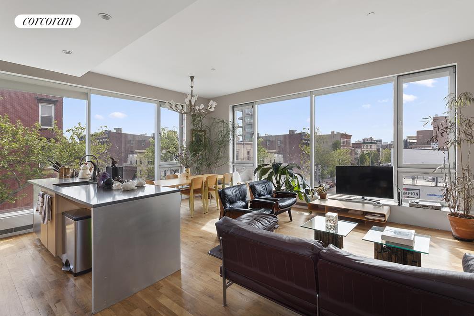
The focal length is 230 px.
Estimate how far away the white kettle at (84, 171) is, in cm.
352.5
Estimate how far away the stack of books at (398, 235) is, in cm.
234.4
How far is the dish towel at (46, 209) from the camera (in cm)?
287.7
